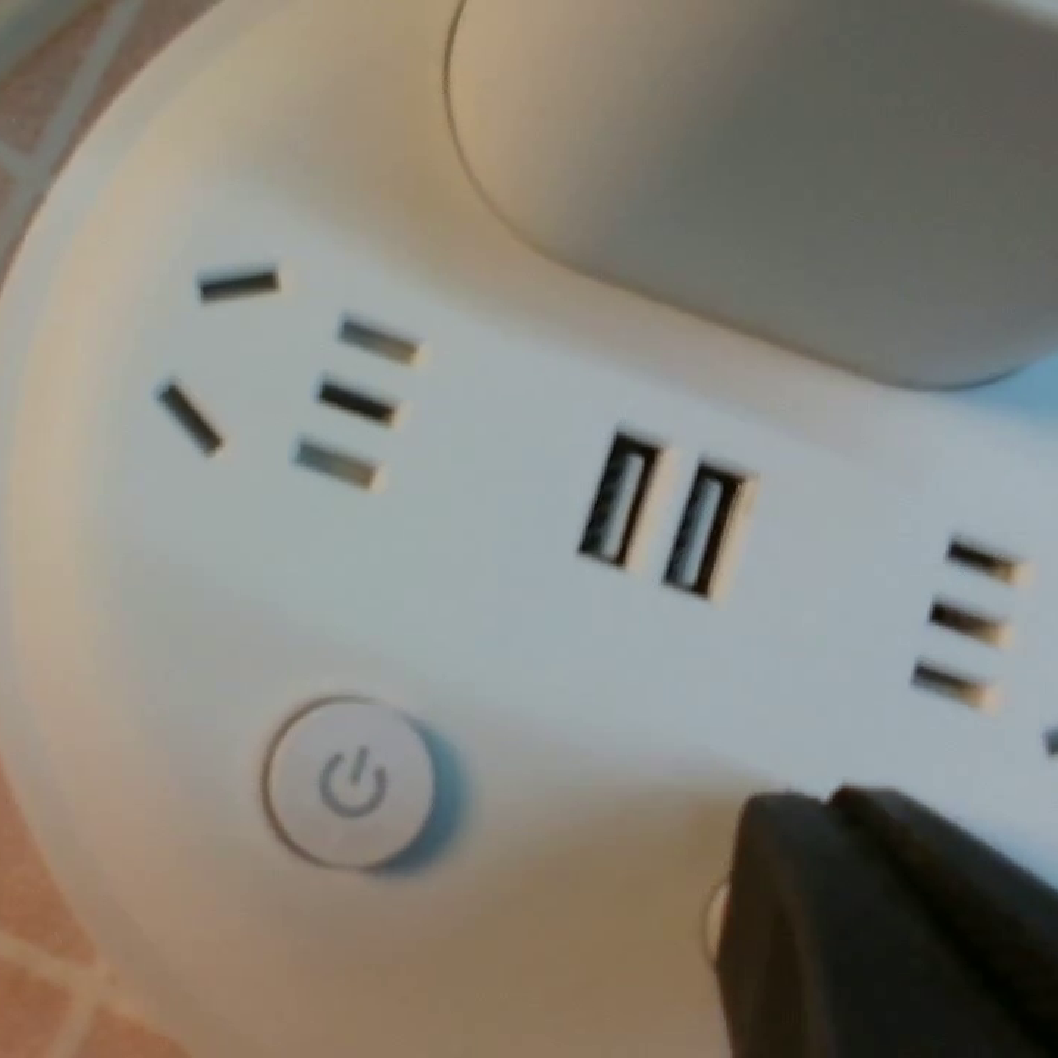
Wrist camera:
Prompt: Let's figure out how wide the round power button is. Report lengths in centimeters. Answer in a sentence.
Response: The true width of the round power button is 1.5 cm.

Prompt: what depth is the round power button at
Report lengths in centimeters. Answer in a sentence.
Response: The distance between the camera and the round power button comes out to 11.5 cm.

